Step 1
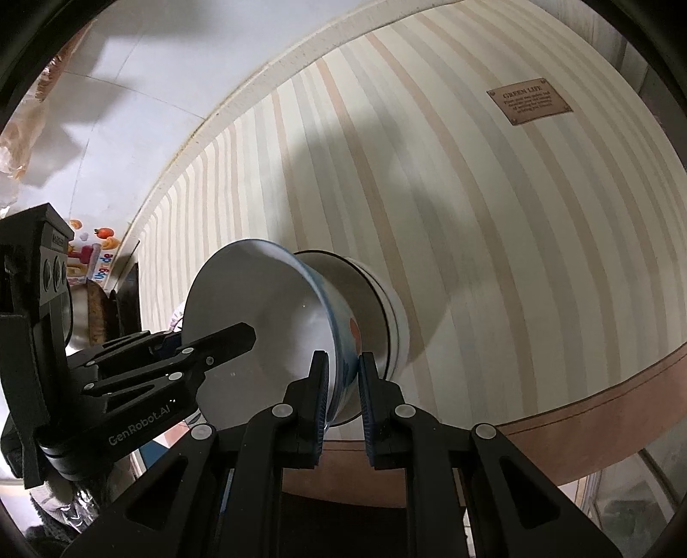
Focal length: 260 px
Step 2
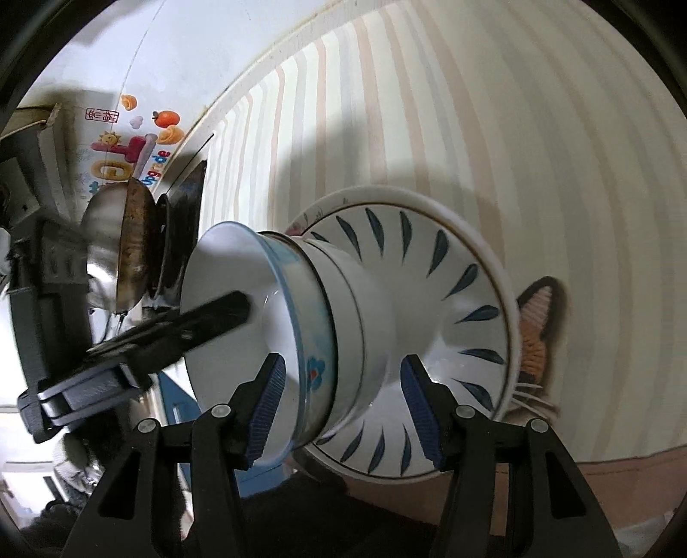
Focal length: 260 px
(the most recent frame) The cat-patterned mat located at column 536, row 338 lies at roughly 5.1 in from the camera.
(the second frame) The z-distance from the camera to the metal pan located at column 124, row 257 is 13.2 in.
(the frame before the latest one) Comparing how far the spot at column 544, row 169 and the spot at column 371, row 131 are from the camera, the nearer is the spot at column 544, row 169.
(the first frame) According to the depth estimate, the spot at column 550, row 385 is 5.7 in from the camera.
